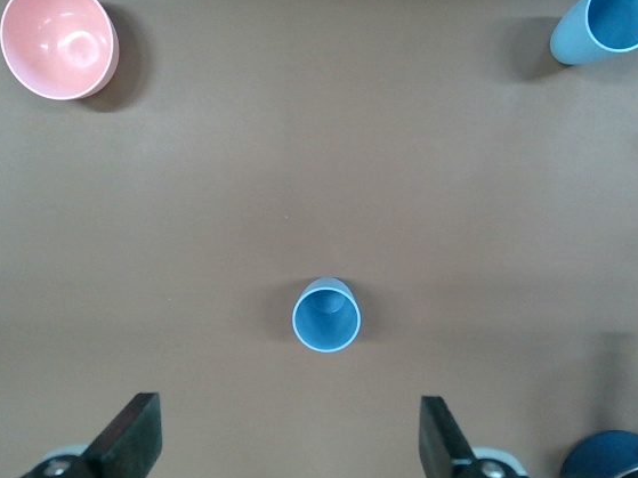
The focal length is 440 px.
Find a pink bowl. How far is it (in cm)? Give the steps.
Location: (58, 33)
Endpoints: (8, 64), (106, 15)
Size in pixels = √((106 − 8)² + (64 − 15)²) = 110 px
True size ≈ 12.8 cm
Depth = focal length × true size / size in pixels = 440 × 12.8 / 110 = 51.2 cm
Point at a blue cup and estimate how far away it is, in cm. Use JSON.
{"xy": [326, 315], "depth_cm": 60.0}
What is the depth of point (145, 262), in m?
0.613
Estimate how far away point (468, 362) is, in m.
0.622
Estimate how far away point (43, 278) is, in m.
0.621
